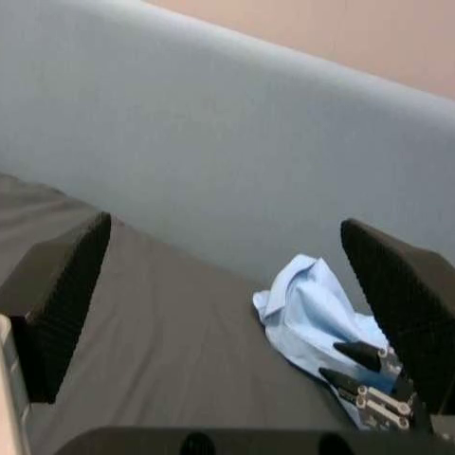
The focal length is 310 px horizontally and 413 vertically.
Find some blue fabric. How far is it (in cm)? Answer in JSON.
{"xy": [307, 313], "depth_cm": 46.2}
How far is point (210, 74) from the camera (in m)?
0.621
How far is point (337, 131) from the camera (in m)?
0.600
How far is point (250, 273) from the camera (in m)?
0.713
